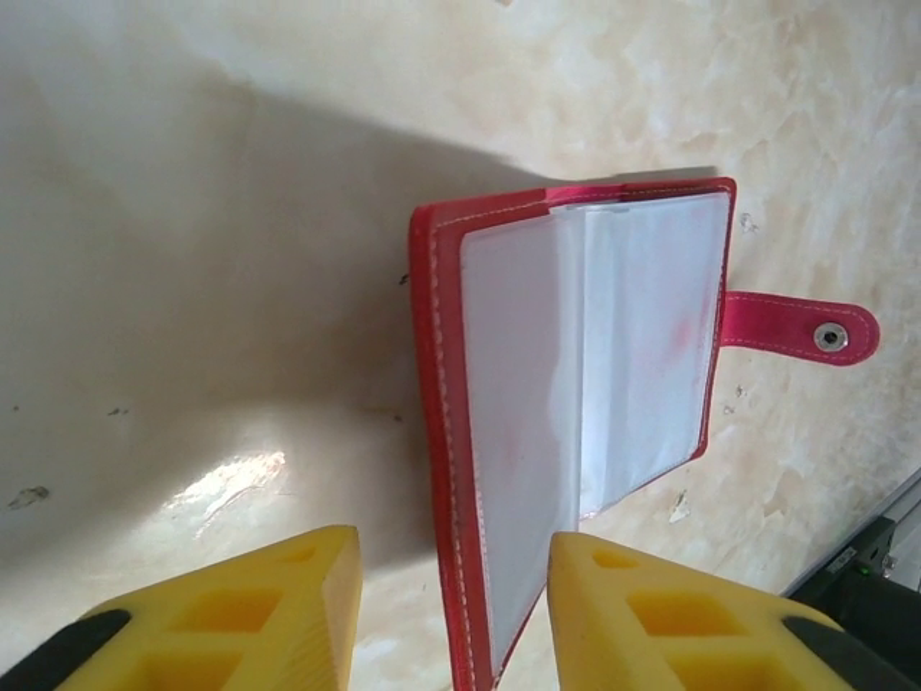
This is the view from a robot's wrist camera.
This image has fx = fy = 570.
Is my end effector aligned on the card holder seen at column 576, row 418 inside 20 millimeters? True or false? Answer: False
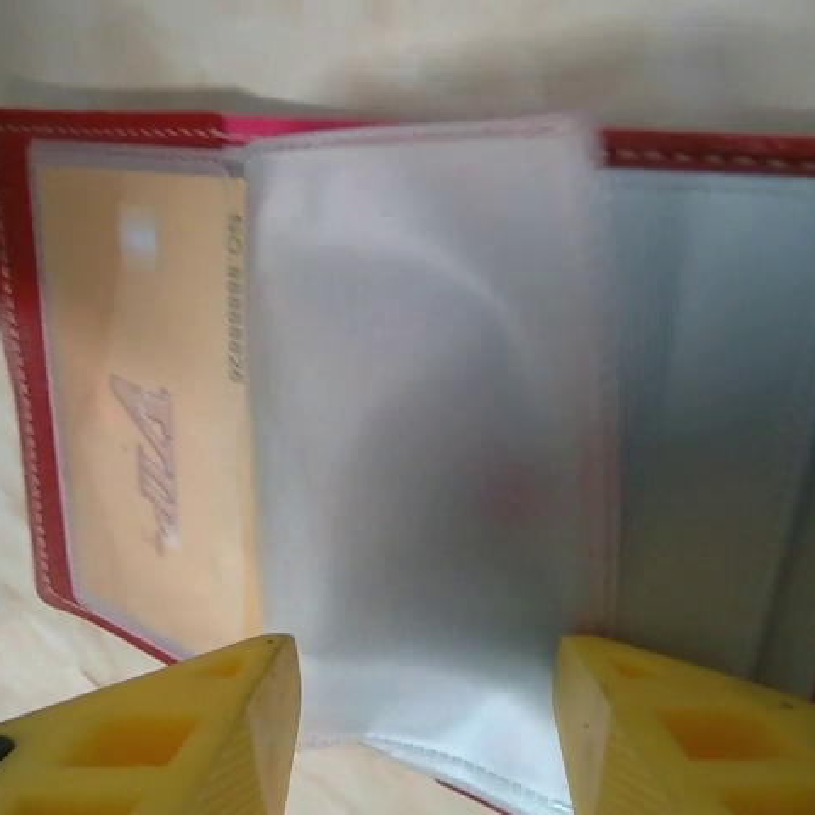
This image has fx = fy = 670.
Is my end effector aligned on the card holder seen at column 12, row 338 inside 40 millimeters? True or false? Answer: False
